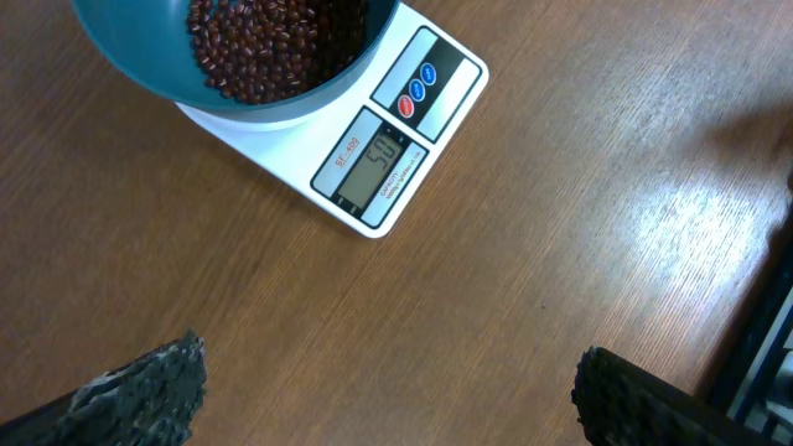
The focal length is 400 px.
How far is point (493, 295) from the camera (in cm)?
29.1
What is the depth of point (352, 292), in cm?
28.6
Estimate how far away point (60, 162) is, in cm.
28.7
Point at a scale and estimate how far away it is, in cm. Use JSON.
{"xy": [353, 156], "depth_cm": 27.6}
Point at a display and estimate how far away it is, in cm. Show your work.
Pixel: (384, 150)
Endpoints: (349, 200), (392, 139)
Size in pixels = sqrt((392 - 349)^2 + (200 - 139)^2) = 75 px
Physical size: about 5.2 cm
Depth = focal length * physical size / size in pixels = 400 * 5.2 / 75 = 27.7 cm
